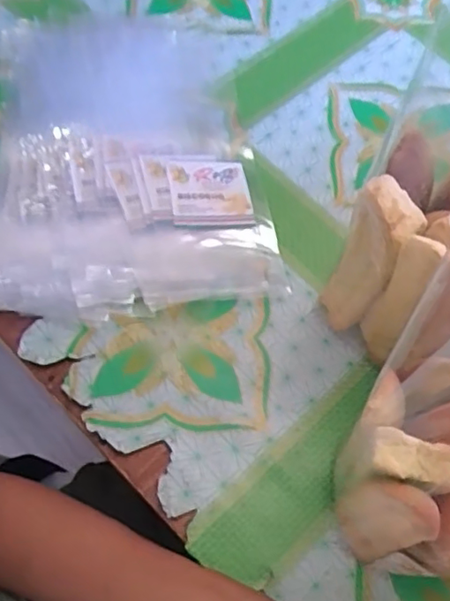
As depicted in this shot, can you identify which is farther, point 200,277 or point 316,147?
point 316,147

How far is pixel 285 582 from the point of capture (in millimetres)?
376

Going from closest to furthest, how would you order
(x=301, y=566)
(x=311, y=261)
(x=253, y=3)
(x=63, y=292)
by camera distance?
(x=301, y=566) < (x=63, y=292) < (x=311, y=261) < (x=253, y=3)

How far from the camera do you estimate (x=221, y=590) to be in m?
0.353

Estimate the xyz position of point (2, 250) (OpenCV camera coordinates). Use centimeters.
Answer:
(-16.7, -3.7, 46.0)

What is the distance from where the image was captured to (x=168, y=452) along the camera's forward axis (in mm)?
414

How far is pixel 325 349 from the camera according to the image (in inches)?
18.31

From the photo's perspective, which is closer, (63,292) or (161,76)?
(63,292)

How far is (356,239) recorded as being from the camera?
1.360 feet

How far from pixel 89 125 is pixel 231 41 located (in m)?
0.184

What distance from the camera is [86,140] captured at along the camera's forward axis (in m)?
0.538

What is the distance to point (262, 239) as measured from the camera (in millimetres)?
512

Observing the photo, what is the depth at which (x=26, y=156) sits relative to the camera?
518mm

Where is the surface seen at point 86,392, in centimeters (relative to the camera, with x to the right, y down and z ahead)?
(-9.9, 6.6, 43.1)

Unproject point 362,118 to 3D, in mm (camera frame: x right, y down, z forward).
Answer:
(137, -180, 602)

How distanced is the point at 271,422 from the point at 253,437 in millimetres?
17

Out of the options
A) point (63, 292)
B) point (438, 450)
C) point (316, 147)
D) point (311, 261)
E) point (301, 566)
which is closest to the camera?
point (438, 450)

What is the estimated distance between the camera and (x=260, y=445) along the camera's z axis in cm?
42.0

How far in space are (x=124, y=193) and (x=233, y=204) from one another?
0.304ft

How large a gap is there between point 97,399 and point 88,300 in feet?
0.243

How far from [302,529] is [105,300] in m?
0.217

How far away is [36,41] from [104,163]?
175 mm
